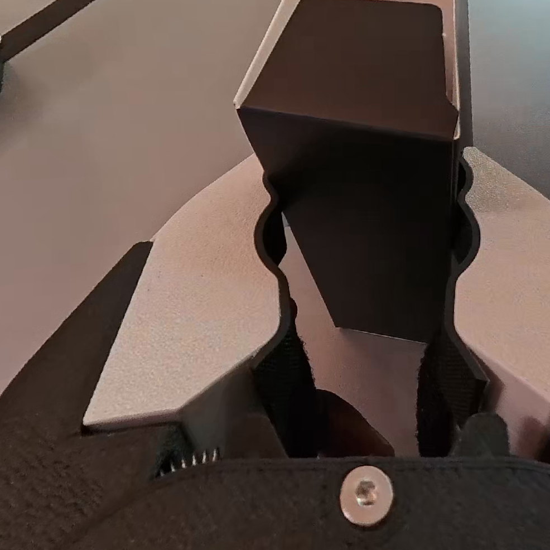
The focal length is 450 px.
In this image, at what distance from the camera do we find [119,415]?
72 mm

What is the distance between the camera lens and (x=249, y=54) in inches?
12.20

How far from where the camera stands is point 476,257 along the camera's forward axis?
0.08 m

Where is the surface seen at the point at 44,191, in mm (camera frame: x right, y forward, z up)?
(-131, 298, 56)

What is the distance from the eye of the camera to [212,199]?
107 mm

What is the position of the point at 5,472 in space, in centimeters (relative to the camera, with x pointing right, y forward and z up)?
(-3.1, 7.0, -2.2)

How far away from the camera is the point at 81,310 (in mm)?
88

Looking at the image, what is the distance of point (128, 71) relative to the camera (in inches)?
13.49

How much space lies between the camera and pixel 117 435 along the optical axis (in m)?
0.07

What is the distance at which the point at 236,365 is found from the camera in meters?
0.07

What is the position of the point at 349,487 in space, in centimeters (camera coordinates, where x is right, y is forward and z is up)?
(0.9, 5.6, -2.3)

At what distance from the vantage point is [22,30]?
427 mm
